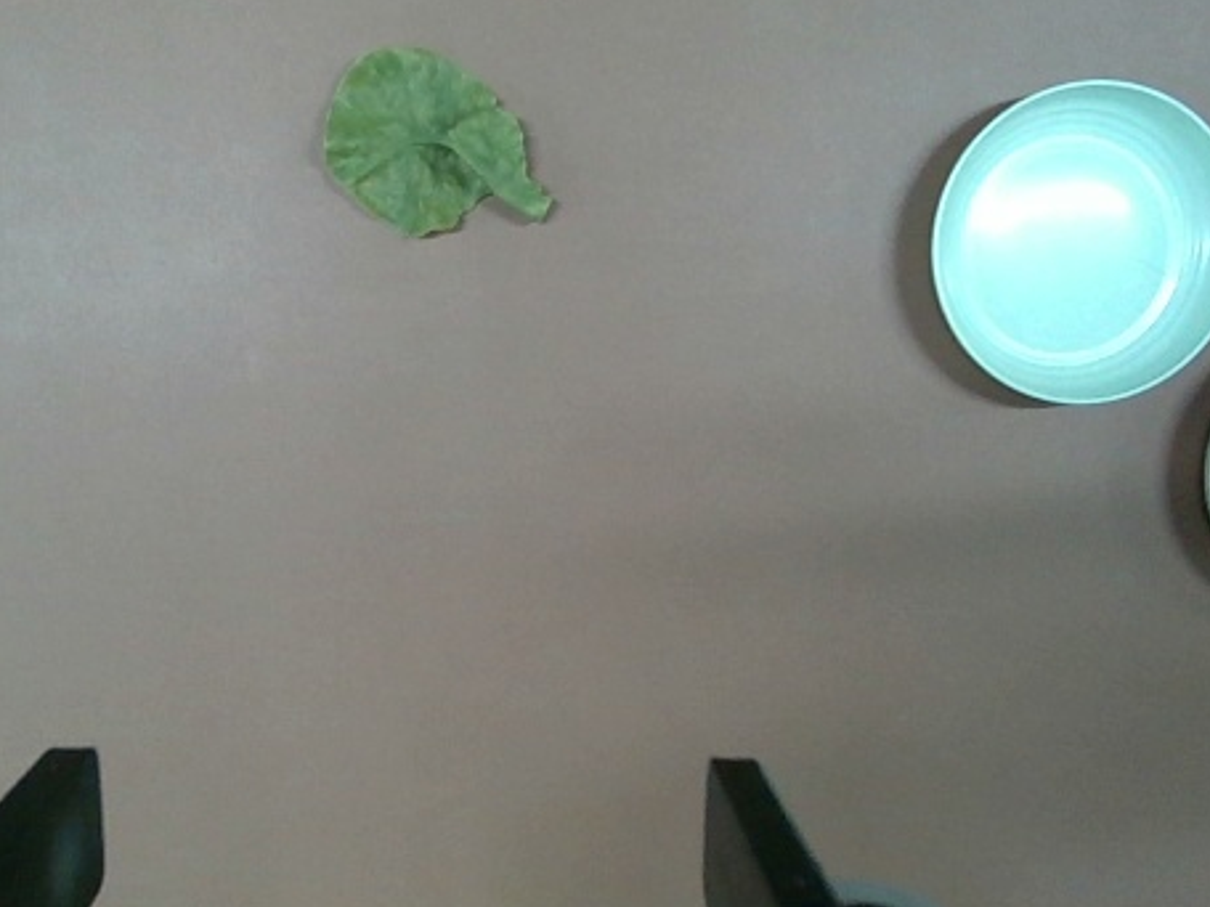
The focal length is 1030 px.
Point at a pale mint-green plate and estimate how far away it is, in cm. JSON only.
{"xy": [1089, 224], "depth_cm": 65.0}
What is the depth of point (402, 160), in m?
0.64
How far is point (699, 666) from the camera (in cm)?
68.2
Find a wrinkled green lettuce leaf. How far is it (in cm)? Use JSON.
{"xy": [423, 144], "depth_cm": 63.5}
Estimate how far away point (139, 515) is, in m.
0.67
